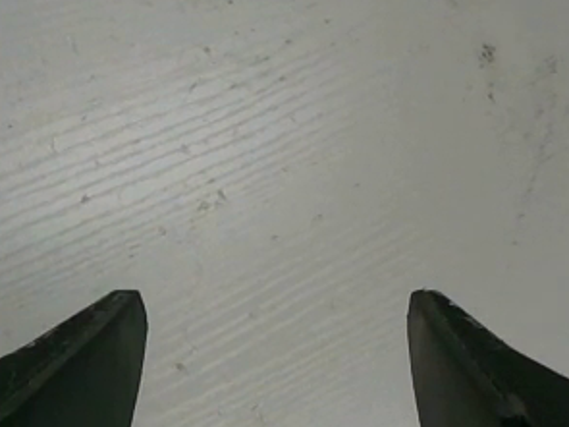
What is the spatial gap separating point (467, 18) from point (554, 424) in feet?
0.822

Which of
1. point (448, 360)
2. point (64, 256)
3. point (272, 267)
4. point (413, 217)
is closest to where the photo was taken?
point (448, 360)

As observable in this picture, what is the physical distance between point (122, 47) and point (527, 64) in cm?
16.6

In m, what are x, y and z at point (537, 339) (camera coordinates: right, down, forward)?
(0.096, 0.048, 0.284)

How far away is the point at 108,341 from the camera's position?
127mm

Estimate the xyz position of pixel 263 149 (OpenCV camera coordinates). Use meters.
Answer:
(-0.007, -0.022, 0.259)

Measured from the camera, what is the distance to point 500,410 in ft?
0.279

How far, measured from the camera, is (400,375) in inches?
10.23

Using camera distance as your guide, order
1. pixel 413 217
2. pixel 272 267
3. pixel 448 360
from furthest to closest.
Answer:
1. pixel 413 217
2. pixel 272 267
3. pixel 448 360

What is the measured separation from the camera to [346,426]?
24.9cm

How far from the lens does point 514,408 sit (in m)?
0.085

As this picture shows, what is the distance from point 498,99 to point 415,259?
0.259 ft

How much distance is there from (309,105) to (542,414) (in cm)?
19.7

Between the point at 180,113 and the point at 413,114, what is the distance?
90 millimetres

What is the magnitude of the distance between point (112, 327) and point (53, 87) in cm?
13.0

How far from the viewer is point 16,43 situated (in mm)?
236

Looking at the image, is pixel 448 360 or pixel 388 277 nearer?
pixel 448 360

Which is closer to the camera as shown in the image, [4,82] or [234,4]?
[4,82]

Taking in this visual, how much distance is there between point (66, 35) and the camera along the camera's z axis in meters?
0.242

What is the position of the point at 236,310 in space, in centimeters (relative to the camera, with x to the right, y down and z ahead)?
(-1.5, 3.1, 24.3)

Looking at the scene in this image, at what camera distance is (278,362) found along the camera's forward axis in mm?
245

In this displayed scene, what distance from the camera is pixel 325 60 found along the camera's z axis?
27.6cm

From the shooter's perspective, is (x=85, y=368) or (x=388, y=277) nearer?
(x=85, y=368)
